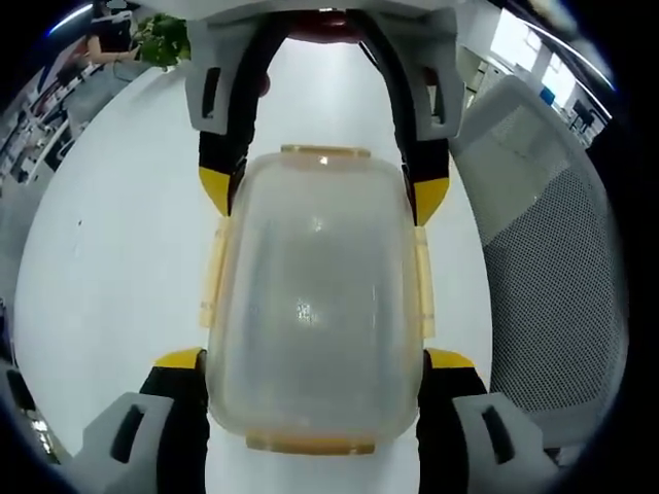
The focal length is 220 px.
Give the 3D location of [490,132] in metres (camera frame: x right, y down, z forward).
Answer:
(0.244, -0.171, 0.211)

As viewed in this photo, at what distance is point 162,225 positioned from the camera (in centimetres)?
19.1

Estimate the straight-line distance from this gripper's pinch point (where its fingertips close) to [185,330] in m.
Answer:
0.121

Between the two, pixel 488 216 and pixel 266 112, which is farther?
pixel 266 112

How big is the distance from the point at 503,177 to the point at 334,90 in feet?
0.980

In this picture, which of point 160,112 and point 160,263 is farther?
point 160,112

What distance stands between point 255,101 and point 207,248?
0.459ft

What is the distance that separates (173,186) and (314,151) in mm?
180

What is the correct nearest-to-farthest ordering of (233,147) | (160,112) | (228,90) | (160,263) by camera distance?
(228,90) < (233,147) < (160,263) < (160,112)

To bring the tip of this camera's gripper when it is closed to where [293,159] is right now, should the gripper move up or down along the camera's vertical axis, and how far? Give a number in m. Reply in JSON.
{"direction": "up", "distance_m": 0.123}

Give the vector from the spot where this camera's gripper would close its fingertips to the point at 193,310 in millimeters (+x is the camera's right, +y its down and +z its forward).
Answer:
(-110, 2, 36)

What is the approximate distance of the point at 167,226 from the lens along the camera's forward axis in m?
0.191

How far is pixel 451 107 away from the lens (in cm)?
6.6

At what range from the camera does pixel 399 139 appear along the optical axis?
0.297ft

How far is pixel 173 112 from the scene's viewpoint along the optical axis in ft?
0.944

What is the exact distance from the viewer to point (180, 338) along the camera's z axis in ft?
0.490

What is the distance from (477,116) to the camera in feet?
0.712

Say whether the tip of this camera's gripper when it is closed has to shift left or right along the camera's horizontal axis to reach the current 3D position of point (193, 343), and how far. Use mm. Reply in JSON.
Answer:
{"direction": "left", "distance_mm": 108}

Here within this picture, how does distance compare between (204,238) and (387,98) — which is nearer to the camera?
(204,238)

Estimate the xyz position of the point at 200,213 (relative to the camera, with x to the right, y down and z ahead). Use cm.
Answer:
(-12.6, -3.7, 19.7)

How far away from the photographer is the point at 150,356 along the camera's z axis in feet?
0.454

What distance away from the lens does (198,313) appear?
160mm

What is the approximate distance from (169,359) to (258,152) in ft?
0.747

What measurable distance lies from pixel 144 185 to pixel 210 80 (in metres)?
0.243

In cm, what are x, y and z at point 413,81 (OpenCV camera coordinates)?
(3.6, -6.7, 6.2)

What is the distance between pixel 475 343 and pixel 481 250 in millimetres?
99

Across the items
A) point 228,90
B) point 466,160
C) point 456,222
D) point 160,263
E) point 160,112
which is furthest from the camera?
point 160,112
